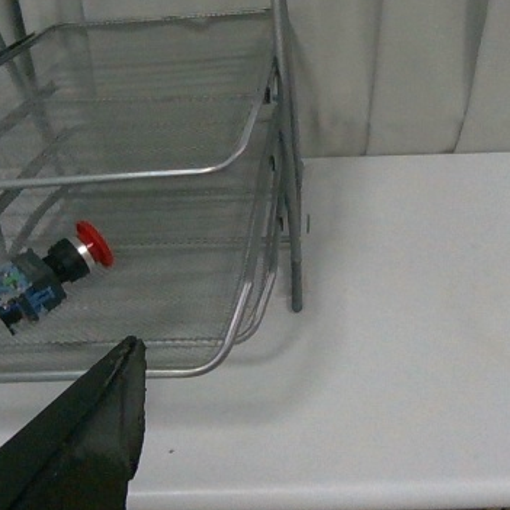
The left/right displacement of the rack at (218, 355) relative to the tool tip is 0.060 meters to the left.
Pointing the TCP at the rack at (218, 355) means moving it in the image down.
